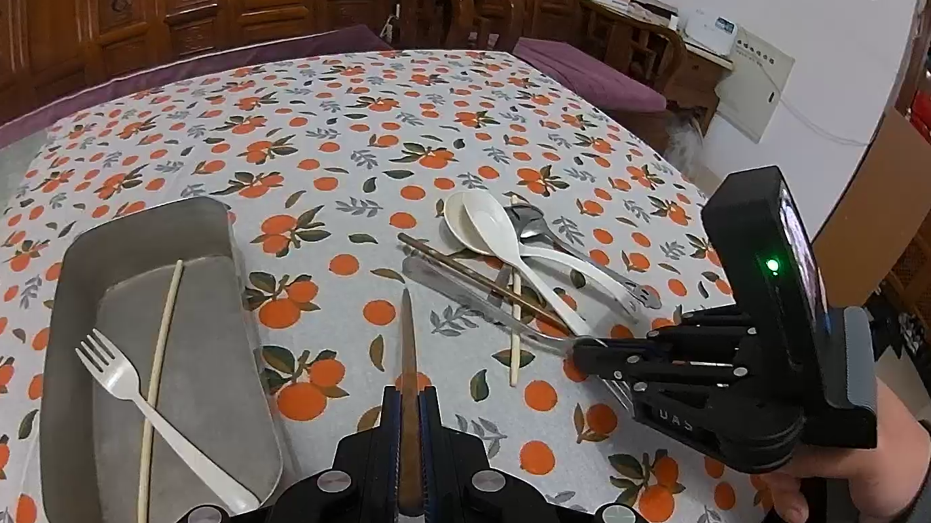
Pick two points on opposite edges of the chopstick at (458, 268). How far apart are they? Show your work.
Real size ≈ 14.3 cm
Edge pixels: (397, 235), (568, 328)
Size in pixels = √((568 − 397)² + (328 − 235)²) = 195 px
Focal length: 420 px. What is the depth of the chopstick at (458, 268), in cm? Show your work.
Depth = focal length × real size / size in pixels = 420 × 14.3 / 195 = 30.8 cm
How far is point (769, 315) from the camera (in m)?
0.11
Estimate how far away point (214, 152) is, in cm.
38.6
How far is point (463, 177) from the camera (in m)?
0.39
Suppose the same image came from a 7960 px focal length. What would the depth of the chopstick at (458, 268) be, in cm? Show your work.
Depth = focal length × real size / size in pixels = 7960 × 14.3 / 195 = 583.7 cm
